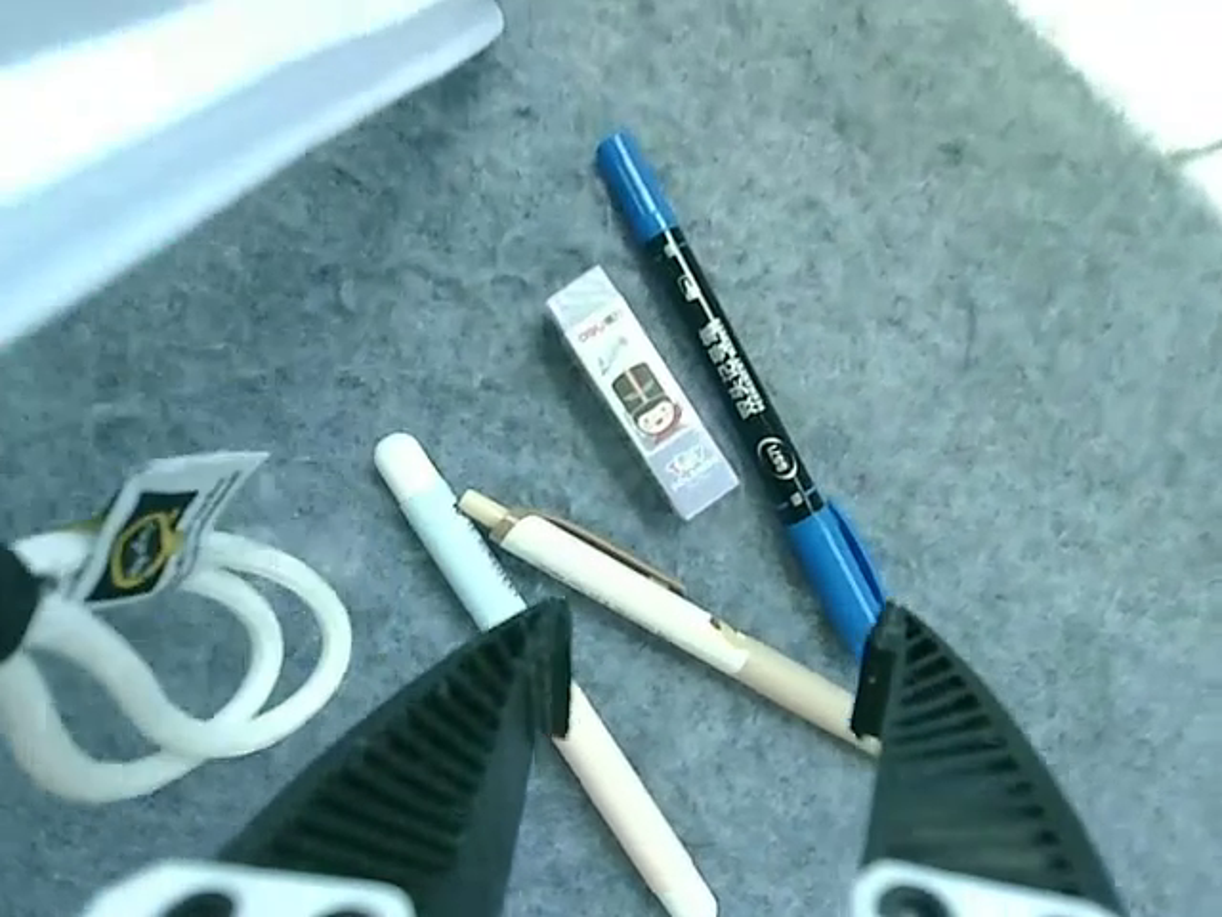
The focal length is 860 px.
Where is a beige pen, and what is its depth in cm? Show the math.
Location: (652, 608)
Edges: (661, 637), (685, 596)
Span in pixels = √((685 - 661)² + (637 - 596)²) = 48 px
True span ≈ 1.1 cm
Depth = focal length · true span / span in pixels = 860 · 1.1 / 48 = 19.7 cm
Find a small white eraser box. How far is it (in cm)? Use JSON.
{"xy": [638, 394], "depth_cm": 19.8}
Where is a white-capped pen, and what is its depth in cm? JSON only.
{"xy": [449, 535], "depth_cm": 20.2}
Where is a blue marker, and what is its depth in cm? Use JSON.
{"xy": [736, 394], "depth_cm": 20.5}
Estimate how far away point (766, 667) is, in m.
0.209
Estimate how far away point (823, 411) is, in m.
0.218
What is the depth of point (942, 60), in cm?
21.8
